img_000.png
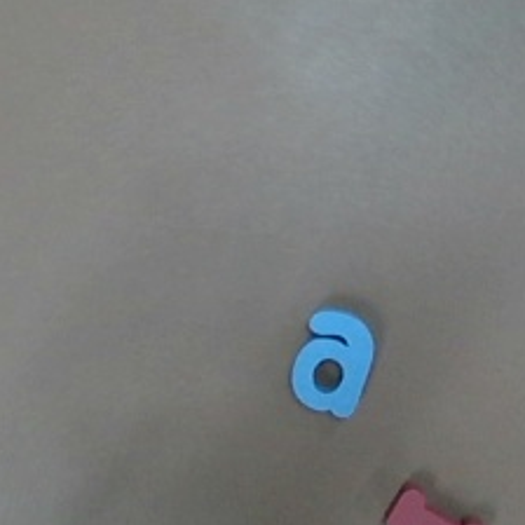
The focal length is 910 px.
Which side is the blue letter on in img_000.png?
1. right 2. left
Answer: 1
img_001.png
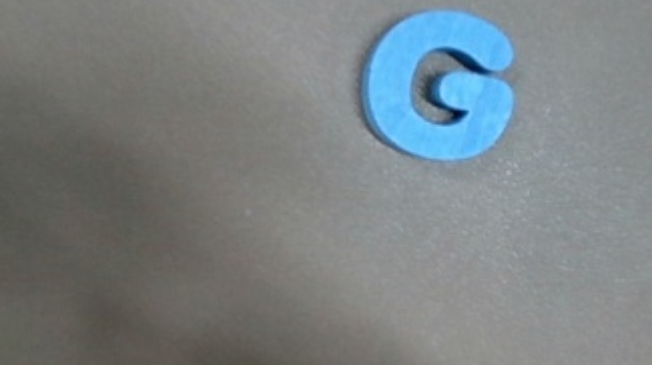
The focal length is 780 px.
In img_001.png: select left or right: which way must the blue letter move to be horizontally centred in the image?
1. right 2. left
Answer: 2
